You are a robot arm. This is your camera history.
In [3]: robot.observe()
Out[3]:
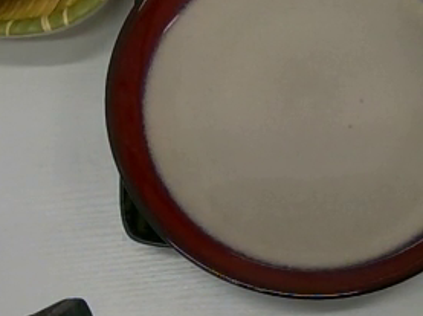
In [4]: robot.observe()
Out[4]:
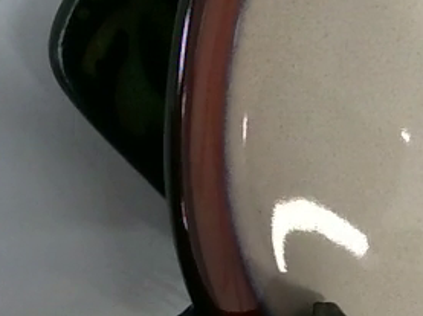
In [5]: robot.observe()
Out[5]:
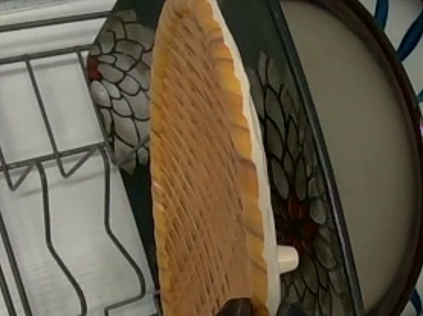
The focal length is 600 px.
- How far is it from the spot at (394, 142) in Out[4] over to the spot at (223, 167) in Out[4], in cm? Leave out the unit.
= 5.1
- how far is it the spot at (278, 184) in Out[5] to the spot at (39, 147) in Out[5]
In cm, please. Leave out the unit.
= 19.2
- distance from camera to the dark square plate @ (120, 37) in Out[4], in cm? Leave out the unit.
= 12.3
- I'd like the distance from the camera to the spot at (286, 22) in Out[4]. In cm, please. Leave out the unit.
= 12.6
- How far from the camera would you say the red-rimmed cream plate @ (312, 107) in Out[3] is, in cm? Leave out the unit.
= 30.9
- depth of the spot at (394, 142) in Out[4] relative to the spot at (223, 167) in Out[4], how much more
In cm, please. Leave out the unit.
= 2.5
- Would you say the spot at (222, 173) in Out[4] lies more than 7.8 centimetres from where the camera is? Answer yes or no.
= Yes
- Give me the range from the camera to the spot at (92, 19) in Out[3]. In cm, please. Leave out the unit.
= 36.2
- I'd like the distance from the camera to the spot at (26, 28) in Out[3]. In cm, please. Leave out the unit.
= 32.6
